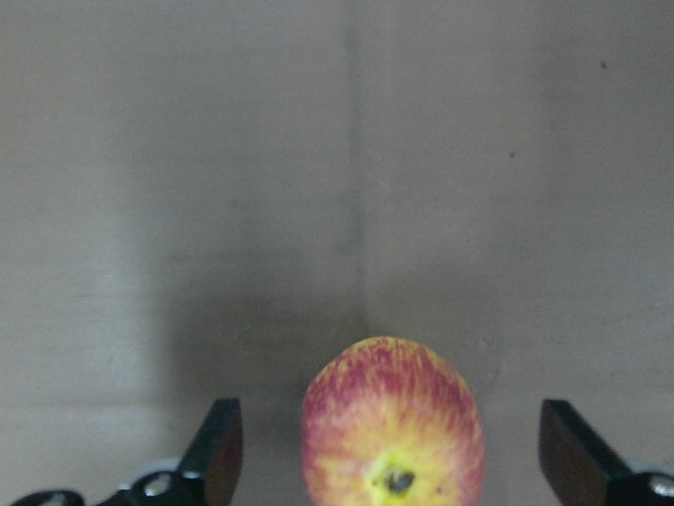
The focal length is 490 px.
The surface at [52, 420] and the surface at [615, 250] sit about 243 mm from each other.
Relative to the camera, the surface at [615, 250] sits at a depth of 193 mm.
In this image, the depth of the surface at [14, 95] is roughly 186 mm.
